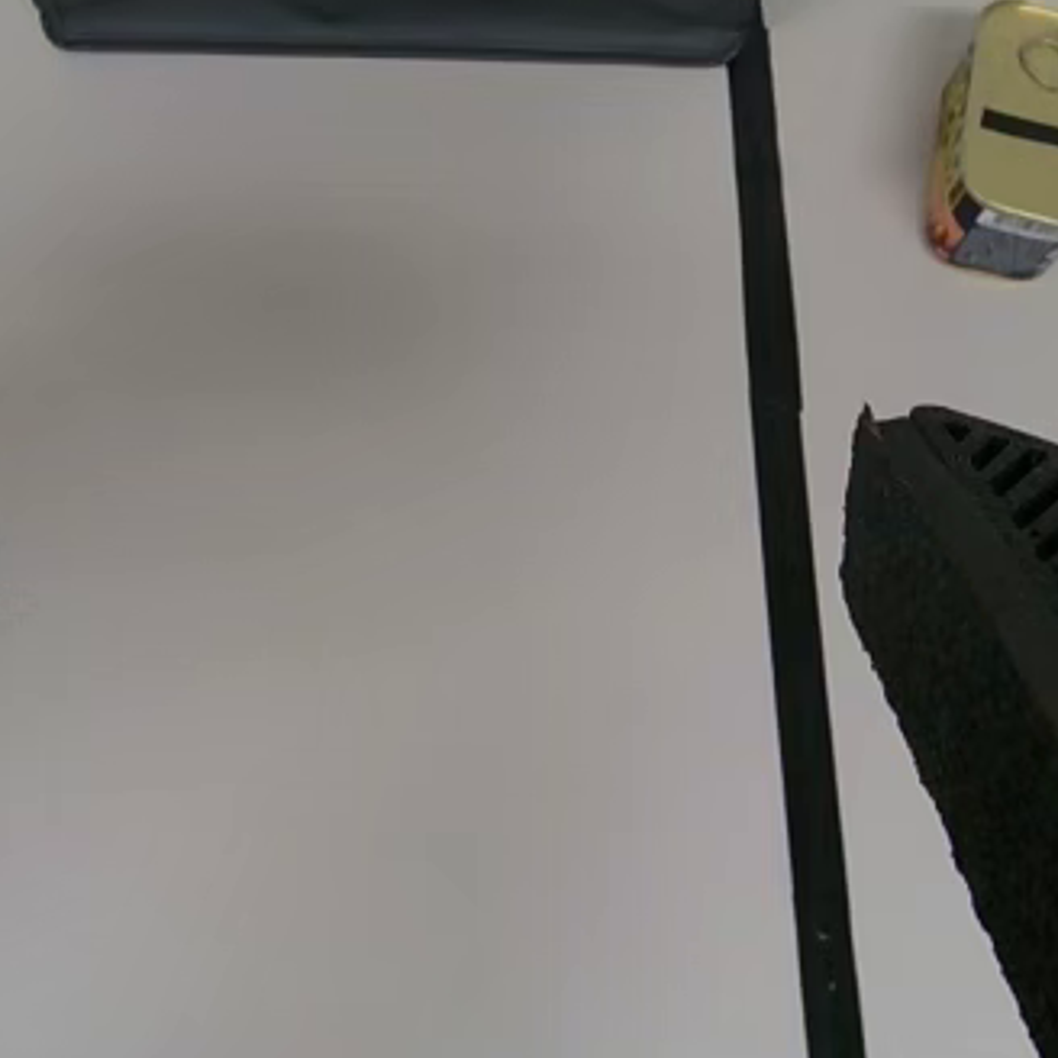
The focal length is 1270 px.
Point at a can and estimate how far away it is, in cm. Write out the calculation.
Pixel: (1030, 108)
Endpoints: (1006, 276), (1047, 8)
Size in pixels = sqrt((1047 - 1006)**2 + (276 - 8)**2) = 271 px
Real size ~ 10.7 cm
Depth = focal length * real size / size in pixels = 1270 * 10.7 / 271 = 50.1 cm
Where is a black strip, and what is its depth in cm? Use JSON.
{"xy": [837, 1053], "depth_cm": 38.5}
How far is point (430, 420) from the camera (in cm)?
46.8
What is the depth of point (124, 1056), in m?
0.381
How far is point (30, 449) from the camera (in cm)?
46.0
